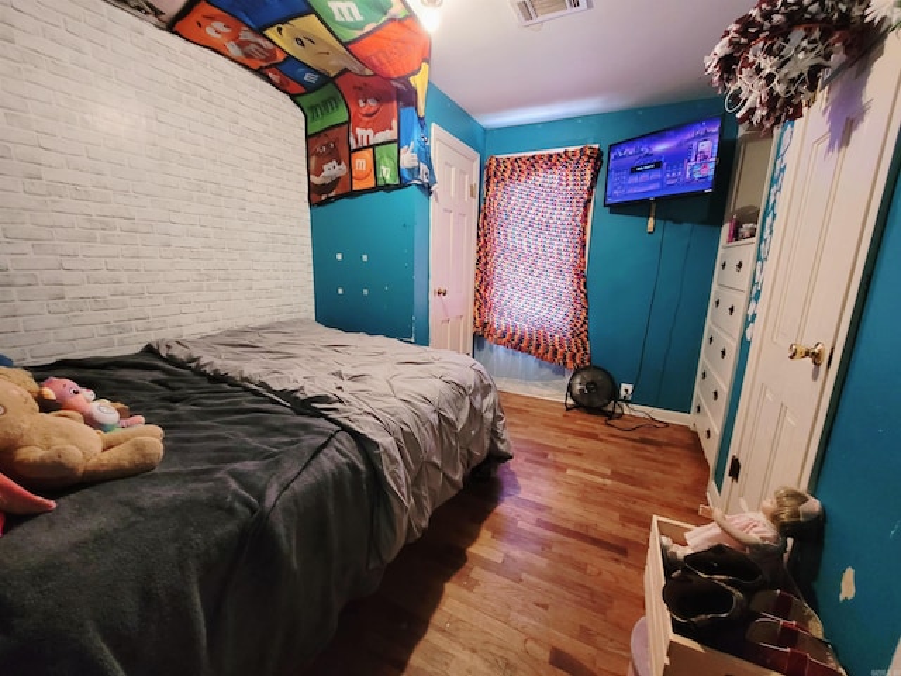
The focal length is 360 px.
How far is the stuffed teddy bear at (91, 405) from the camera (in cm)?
102.4
